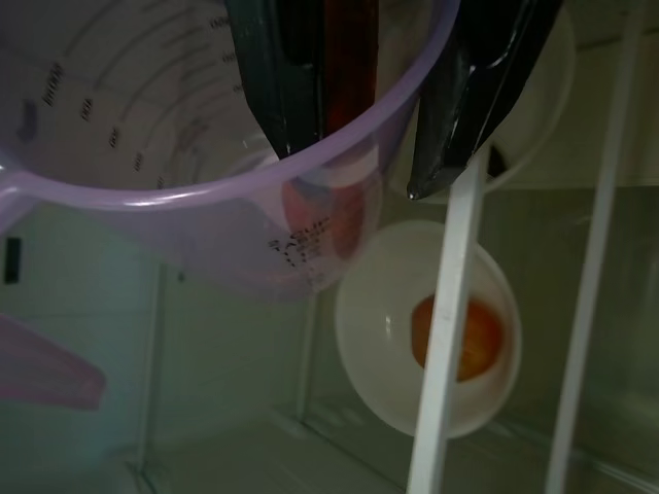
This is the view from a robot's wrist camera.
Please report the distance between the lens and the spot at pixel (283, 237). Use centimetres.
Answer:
8.3 centimetres
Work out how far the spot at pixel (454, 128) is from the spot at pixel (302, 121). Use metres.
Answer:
0.027 metres
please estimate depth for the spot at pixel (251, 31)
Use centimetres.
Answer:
6.0 centimetres
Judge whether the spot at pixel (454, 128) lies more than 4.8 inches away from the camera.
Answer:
no
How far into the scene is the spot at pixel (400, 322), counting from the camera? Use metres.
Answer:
0.342 metres
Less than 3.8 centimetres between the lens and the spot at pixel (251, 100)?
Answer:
no
